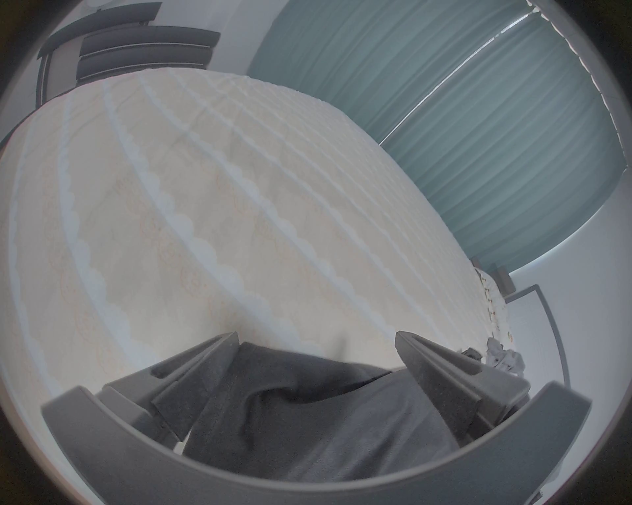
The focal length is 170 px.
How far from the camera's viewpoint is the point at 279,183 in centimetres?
19.5

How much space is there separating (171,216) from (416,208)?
69.5cm

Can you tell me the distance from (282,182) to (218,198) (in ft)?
0.28

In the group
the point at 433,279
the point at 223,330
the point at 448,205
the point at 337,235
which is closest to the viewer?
the point at 223,330

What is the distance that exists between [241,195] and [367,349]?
196mm

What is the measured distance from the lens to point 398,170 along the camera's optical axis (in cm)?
80.1

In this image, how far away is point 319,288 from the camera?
155 millimetres

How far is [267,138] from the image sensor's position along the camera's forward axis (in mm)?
235

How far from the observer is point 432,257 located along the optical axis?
1.311ft

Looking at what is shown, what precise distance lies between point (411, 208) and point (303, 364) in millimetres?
568

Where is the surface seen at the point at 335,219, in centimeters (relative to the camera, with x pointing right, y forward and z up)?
(2.6, 22.1, 4.3)

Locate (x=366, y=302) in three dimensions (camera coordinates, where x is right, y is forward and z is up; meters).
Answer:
(0.057, 0.180, -0.056)

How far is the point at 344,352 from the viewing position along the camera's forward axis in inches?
5.36

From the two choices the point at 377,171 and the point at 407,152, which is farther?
the point at 407,152

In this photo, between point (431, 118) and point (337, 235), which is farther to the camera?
point (431, 118)

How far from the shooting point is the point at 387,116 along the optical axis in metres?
1.03

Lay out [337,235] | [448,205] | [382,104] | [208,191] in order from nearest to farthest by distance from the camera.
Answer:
1. [208,191]
2. [337,235]
3. [382,104]
4. [448,205]

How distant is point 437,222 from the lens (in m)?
0.77

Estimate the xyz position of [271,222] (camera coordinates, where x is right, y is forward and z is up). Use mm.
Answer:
(-43, 161, 29)

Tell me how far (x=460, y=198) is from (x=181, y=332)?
5.471ft

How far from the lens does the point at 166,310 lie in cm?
8.2

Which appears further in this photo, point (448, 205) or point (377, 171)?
point (448, 205)

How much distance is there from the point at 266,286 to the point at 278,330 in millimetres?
35
